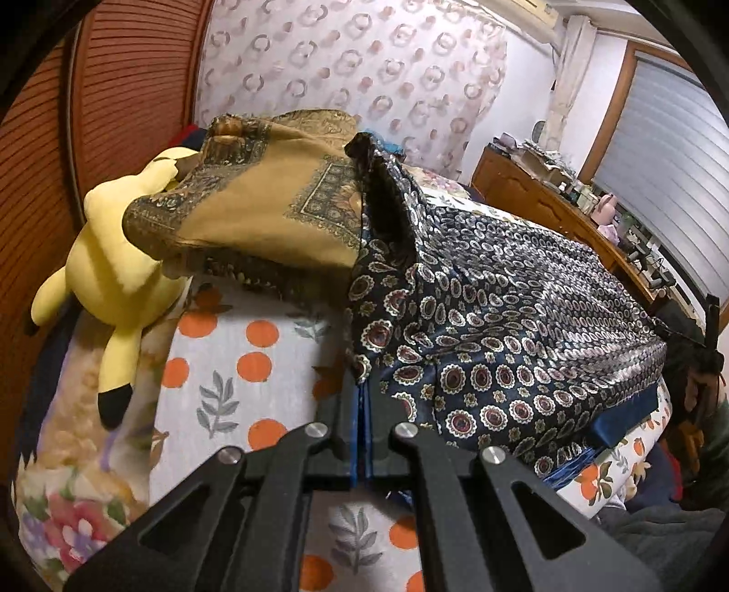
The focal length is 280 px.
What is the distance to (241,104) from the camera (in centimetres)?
148.5

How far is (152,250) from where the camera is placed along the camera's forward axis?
0.475 feet

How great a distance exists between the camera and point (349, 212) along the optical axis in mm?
184

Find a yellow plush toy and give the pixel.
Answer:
(114,273)

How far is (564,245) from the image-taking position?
0.40m

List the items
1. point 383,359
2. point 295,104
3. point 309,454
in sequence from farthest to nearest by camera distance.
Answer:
1. point 295,104
2. point 383,359
3. point 309,454

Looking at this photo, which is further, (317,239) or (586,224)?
(586,224)

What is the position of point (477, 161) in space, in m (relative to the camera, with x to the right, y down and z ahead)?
(1.001, -1.218, 2.043)

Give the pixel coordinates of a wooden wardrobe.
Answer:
(114,91)

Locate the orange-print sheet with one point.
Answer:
[237,364]

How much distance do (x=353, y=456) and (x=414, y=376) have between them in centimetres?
8.0

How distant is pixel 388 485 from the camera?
0.07 meters

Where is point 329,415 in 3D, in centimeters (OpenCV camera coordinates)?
(-1.1, 3.8, 8.8)

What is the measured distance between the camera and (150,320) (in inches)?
14.06

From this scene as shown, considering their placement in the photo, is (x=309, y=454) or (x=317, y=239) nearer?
(x=309, y=454)

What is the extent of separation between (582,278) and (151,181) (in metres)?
0.70

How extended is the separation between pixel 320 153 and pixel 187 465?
0.816ft

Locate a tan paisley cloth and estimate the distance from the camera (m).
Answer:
[269, 210], 0.162 m

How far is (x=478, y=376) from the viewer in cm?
15.6

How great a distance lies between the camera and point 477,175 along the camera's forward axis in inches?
82.83

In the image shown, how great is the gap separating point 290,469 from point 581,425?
20.5cm

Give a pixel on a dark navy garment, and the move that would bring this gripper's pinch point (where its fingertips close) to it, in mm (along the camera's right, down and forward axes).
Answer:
[497,319], offset (112, -21, 81)
